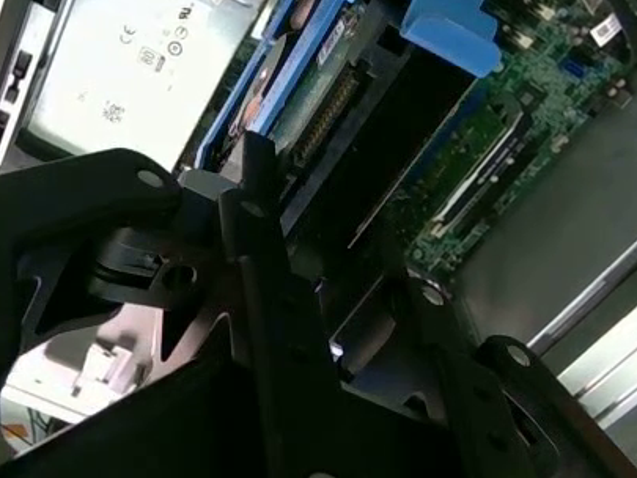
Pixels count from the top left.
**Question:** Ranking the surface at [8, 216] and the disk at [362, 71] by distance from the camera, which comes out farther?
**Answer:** the disk at [362, 71]

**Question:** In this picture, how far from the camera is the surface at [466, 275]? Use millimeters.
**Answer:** That's 518mm.

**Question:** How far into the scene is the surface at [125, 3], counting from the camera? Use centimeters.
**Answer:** Estimated at 27.6cm.

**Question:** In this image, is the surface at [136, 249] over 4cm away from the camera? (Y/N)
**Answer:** Y

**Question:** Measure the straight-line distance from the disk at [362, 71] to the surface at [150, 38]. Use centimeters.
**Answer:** 19.0cm

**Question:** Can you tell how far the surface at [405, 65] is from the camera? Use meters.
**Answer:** Looks like 0.125m.

